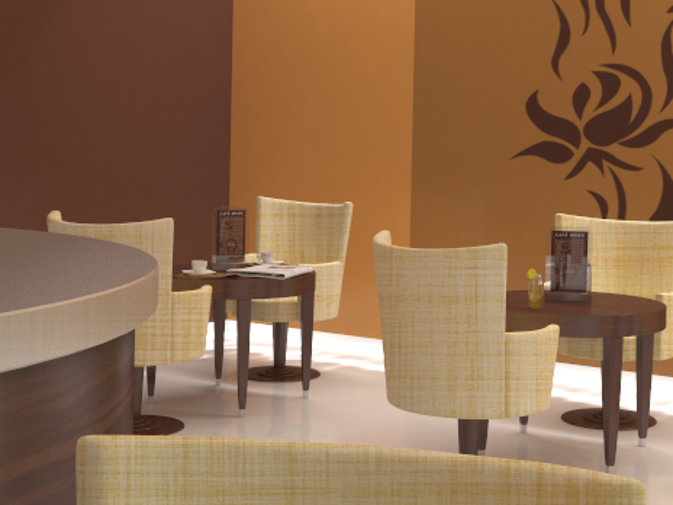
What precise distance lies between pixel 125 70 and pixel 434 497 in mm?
6701

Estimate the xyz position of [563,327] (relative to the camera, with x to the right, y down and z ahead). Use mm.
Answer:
(944, 311, 5326)

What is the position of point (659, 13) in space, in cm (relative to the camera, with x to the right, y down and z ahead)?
(179, -132, 697)

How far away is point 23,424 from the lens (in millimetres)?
2369

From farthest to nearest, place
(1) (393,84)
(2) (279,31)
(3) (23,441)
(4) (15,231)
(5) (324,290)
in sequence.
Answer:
1. (2) (279,31)
2. (1) (393,84)
3. (5) (324,290)
4. (4) (15,231)
5. (3) (23,441)

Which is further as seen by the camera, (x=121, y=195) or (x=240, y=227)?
(x=121, y=195)

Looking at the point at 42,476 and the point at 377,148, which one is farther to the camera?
the point at 377,148

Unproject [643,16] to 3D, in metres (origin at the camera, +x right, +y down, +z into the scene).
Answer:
(1.72, -1.32, 7.03)

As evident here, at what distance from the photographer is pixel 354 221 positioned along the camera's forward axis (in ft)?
27.4

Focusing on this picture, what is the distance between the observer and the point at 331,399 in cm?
691

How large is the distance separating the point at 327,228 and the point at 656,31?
2.25 m

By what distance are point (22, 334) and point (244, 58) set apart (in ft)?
22.1

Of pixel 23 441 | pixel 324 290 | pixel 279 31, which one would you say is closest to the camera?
pixel 23 441

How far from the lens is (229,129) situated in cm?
894

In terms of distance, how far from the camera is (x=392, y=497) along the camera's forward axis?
176cm

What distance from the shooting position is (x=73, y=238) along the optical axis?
12.1 feet

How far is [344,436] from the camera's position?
20.0 feet

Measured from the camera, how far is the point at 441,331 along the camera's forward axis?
4.83m

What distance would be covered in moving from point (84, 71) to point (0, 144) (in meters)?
0.78

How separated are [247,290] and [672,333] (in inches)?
82.1

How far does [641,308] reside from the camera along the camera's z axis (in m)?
5.55

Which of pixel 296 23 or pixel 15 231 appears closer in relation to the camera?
pixel 15 231

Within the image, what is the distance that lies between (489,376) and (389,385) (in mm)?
457
